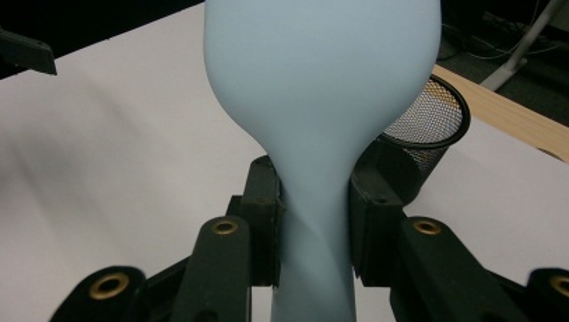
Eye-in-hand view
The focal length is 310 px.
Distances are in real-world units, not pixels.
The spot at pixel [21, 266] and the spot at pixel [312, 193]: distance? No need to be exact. 29 cm or so.
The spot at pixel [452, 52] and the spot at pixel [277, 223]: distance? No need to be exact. 180 cm or so.
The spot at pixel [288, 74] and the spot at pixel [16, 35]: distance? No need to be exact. 27 cm or so.
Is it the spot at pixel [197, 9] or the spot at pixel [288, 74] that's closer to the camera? The spot at pixel [288, 74], by the look of it.
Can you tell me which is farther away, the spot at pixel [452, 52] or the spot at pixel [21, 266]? That would be the spot at pixel [452, 52].
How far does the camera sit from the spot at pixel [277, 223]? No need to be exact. Approximately 8 cm.
